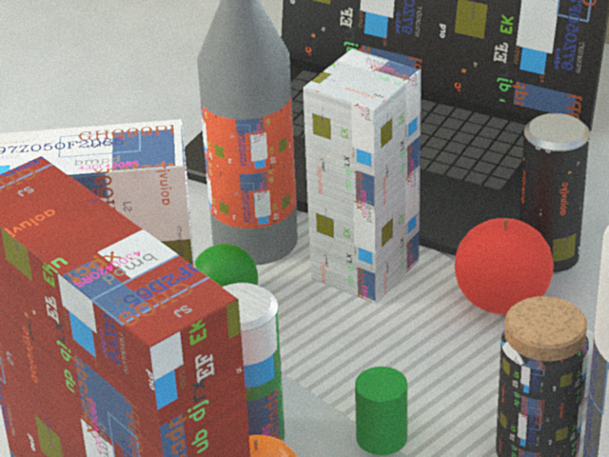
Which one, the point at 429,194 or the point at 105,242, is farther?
the point at 429,194

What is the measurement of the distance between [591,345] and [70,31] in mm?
773

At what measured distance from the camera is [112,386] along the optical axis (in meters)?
0.927

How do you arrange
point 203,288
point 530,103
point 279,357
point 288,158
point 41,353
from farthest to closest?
point 530,103 → point 288,158 → point 279,357 → point 41,353 → point 203,288

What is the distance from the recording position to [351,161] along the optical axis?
125.9 centimetres

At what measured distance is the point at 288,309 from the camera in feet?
4.359

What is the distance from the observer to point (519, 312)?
1.111m

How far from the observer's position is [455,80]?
1.561m

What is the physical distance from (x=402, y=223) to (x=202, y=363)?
17.85 inches

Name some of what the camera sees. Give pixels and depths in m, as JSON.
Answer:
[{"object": "cylinder", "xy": [381, 410], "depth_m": 1.158}, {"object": "box", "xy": [363, 173], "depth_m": 1.258}]

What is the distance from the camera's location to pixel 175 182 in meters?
1.155

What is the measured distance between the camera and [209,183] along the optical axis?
1.356 metres

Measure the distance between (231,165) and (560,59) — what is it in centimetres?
36.8

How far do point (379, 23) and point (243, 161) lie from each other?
32.7 cm

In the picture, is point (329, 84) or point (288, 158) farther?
point (288, 158)

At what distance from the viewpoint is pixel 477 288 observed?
127.8 centimetres

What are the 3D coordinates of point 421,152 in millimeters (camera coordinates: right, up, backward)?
(110, 71, -1490)

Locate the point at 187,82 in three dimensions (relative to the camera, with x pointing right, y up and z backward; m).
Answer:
(-0.120, 0.151, -1.635)
